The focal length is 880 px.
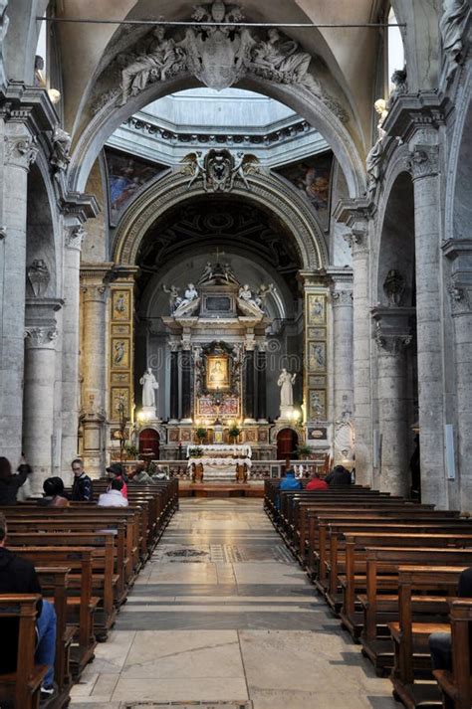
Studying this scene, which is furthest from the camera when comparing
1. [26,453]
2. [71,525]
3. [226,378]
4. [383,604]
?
[226,378]

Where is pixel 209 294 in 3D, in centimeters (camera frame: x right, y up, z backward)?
(-106, 240, -3519)

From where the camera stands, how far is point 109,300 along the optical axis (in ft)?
96.3

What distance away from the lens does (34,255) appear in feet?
56.5

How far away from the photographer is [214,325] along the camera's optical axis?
114ft

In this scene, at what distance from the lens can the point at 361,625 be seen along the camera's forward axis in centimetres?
669

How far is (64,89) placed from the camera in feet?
60.5

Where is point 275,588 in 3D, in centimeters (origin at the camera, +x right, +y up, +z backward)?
(41, -247, -925)

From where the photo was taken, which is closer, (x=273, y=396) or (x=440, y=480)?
(x=440, y=480)

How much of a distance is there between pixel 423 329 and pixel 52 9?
993 centimetres

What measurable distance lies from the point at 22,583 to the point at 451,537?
375 centimetres

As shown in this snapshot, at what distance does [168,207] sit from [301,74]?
11532 millimetres

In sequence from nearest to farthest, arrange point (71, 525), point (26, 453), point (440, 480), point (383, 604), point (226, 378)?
point (383, 604) < point (71, 525) < point (440, 480) < point (26, 453) < point (226, 378)

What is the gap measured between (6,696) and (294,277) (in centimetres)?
3231

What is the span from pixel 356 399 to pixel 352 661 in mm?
12942

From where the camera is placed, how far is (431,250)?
13336 millimetres

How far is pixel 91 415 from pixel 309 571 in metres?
17.2

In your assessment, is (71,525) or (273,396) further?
(273,396)

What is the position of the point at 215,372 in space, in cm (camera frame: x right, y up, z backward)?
(-81, -71, -3472)

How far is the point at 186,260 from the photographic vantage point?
3747 centimetres

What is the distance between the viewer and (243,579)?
977 centimetres

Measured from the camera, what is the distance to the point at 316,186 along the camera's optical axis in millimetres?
30031

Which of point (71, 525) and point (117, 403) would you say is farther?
point (117, 403)
